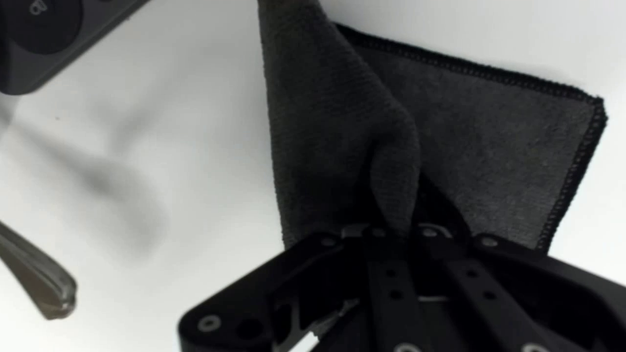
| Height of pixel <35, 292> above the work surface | 6 cm. |
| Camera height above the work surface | 17 cm. |
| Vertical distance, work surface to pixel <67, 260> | 0 cm. |
